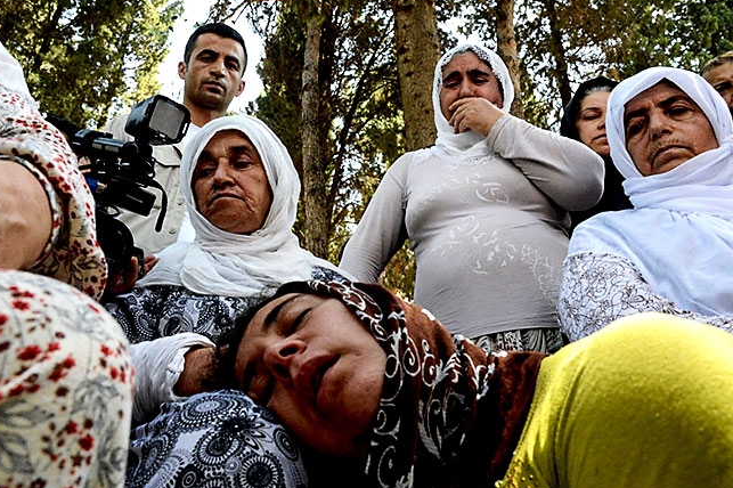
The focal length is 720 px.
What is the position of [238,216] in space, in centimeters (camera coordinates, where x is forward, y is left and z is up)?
(268, 48, 10)

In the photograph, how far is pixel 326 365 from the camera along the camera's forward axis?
1.30m

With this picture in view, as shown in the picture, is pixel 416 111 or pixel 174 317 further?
pixel 416 111

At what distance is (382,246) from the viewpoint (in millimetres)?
2867

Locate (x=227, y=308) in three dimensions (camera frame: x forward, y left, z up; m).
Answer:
(2.24, 0.44, -0.20)

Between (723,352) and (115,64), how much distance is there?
587 inches

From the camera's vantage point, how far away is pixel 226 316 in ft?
7.28

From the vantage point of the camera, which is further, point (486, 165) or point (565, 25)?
point (565, 25)

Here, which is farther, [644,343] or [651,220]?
[651,220]

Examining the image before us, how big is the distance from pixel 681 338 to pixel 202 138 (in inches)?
87.1

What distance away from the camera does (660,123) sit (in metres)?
2.49

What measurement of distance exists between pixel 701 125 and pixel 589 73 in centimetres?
847

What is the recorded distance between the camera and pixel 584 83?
3.71 metres

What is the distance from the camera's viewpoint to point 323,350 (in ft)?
4.31

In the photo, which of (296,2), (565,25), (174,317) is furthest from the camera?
(565,25)

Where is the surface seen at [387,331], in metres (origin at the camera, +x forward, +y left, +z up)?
(1.30, -0.04, -0.16)

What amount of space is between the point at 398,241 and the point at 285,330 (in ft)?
4.91

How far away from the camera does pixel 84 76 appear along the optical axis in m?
13.0

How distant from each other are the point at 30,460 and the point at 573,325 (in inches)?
68.9

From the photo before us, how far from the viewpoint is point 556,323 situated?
236 centimetres

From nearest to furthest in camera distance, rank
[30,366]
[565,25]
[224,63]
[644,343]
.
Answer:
1. [30,366]
2. [644,343]
3. [224,63]
4. [565,25]

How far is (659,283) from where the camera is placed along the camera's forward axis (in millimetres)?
2142

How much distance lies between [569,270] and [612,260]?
0.44 ft
